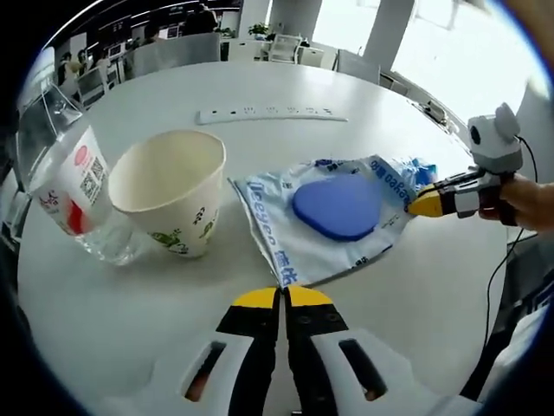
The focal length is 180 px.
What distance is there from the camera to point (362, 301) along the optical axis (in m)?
0.13

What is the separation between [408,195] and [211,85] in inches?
18.51

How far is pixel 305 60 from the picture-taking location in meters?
2.36

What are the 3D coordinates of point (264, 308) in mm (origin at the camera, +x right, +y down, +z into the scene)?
(-9, 53, 83)

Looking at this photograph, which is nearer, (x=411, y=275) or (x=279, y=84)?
(x=411, y=275)

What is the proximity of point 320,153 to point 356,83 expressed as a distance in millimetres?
720

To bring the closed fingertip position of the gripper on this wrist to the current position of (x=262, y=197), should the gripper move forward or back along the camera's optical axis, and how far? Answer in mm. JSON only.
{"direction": "forward", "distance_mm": 28}

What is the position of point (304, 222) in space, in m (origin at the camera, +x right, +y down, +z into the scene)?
(0.019, 0.014, 0.158)

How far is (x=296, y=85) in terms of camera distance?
43.1 centimetres

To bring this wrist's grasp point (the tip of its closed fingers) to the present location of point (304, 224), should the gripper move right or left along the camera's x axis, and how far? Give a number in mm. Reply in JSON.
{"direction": "right", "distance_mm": 21}

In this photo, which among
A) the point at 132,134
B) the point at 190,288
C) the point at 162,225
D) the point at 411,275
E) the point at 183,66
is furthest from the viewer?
the point at 183,66

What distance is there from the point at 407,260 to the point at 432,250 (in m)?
0.06

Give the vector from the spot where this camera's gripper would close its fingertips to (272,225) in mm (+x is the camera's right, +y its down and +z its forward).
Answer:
(-5, -35, 19)

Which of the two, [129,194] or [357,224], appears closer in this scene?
[129,194]

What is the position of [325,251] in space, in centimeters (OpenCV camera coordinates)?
(3.6, 3.7, 14.3)

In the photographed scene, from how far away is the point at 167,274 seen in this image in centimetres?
11.9

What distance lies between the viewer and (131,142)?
20.0 cm

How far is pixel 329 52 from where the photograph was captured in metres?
2.46

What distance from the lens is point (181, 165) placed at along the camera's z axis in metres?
0.11

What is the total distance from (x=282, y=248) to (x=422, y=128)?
770mm

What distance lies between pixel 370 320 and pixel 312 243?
9.0 centimetres

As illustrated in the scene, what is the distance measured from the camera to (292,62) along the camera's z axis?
2418mm

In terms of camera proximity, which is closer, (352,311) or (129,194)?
(129,194)

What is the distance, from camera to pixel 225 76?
413 millimetres

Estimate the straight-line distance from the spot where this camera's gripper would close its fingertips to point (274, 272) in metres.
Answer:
0.004

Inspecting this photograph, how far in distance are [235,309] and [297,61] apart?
3429 millimetres

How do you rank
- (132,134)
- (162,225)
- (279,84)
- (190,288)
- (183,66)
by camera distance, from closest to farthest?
1. (162,225)
2. (190,288)
3. (132,134)
4. (279,84)
5. (183,66)
